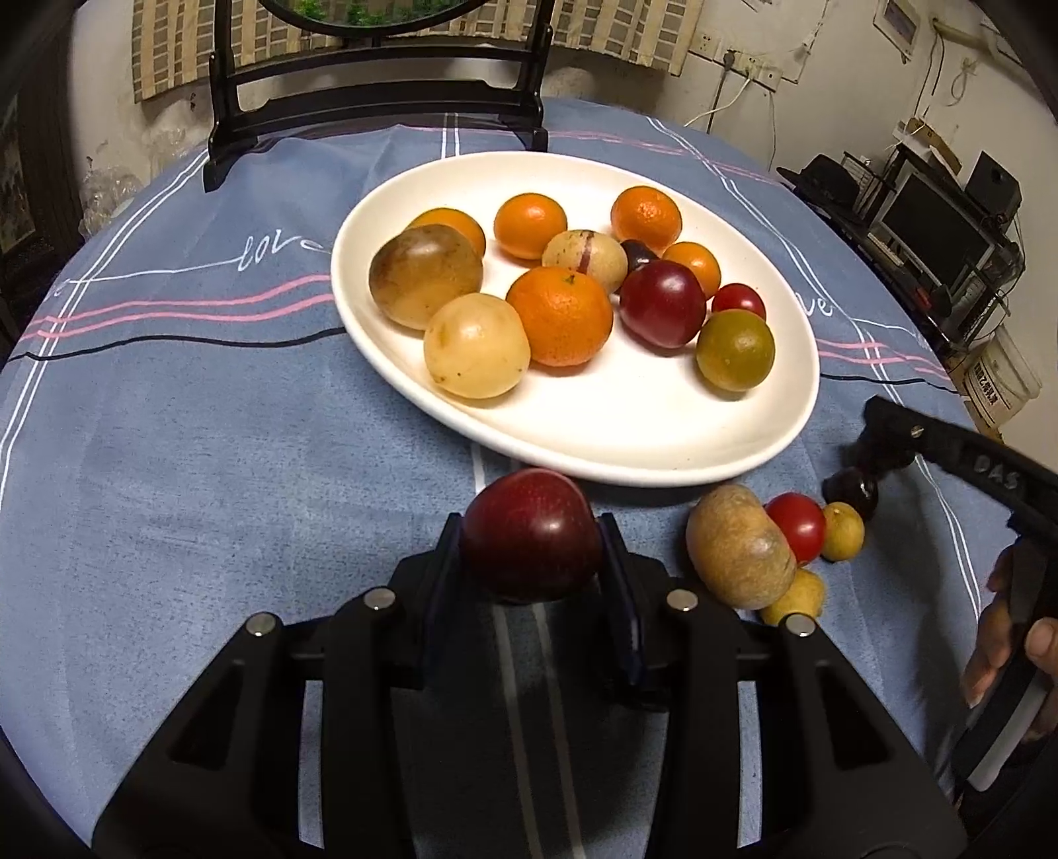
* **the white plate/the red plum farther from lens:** The white plate
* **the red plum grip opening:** 3.6 centimetres
